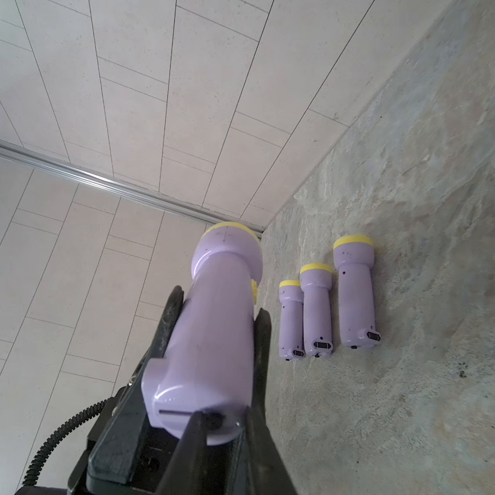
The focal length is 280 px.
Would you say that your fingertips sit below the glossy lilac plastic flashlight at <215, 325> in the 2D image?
Yes.
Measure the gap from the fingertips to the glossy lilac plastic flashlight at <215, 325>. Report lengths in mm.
About 33 millimetres straight-line.
